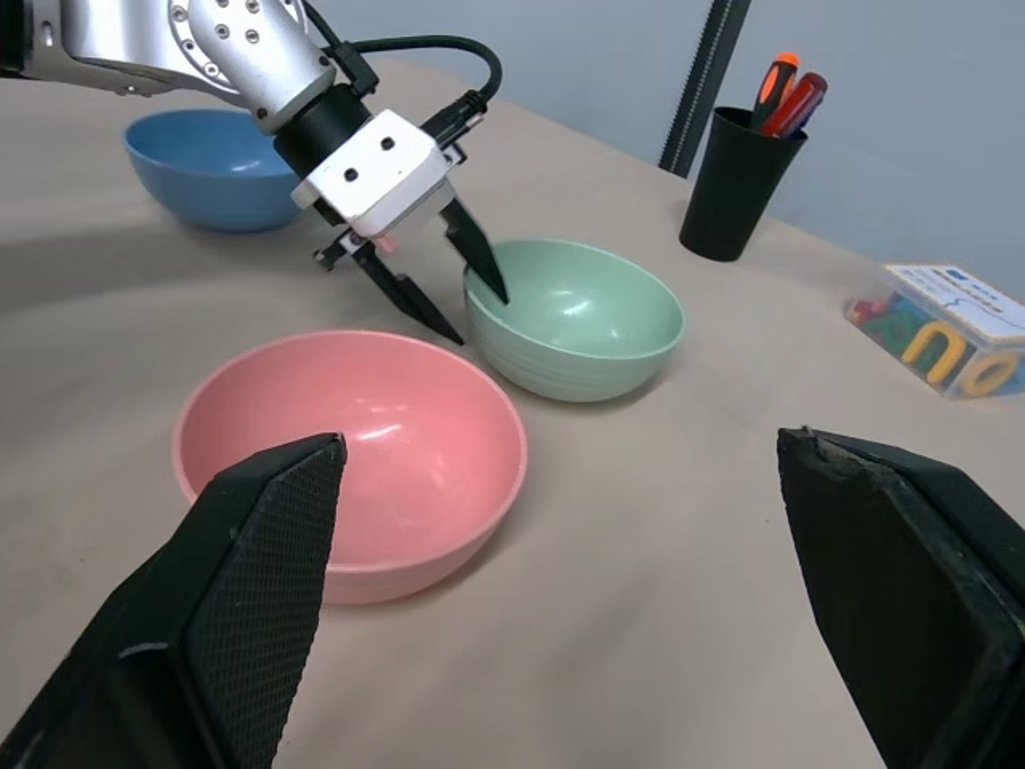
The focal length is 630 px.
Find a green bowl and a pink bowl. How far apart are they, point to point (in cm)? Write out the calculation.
Green bowl: at (588, 327), depth ~ 41.3 cm
Pink bowl: at (436, 439), depth ~ 29.9 cm
Gap across the image ~ 10.8 cm
Depth gap = 41.3 - 29.9 = 11.4 cm
Total distance = sqrt(gap across the image**2 + depth gap**2) = sqrt(10.8**2 + 11.4**2) = 15.7 cm
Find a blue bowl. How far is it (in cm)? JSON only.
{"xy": [183, 148], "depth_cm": 45.9}
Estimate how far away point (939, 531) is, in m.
0.065
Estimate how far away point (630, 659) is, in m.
0.244
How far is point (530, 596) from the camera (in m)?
0.258
